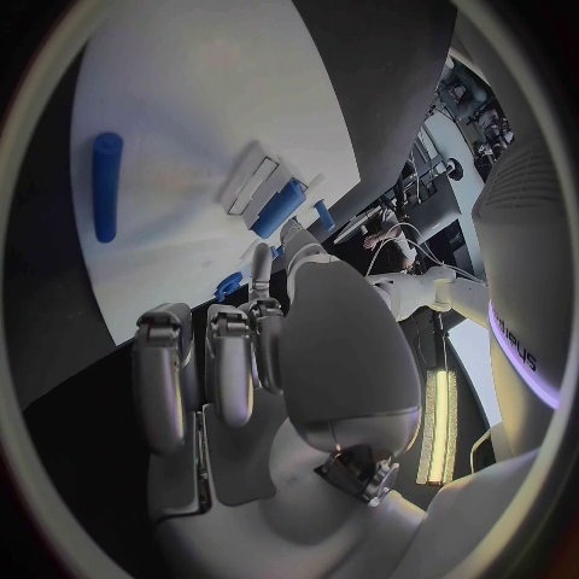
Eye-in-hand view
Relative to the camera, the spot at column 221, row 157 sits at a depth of 4 inches.
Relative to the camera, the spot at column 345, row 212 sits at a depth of 19 inches.
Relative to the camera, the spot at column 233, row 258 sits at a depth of 10 inches.
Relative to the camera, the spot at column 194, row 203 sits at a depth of 4 inches.
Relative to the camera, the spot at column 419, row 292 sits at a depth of 15 inches.
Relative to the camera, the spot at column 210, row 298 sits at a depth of 14 inches.
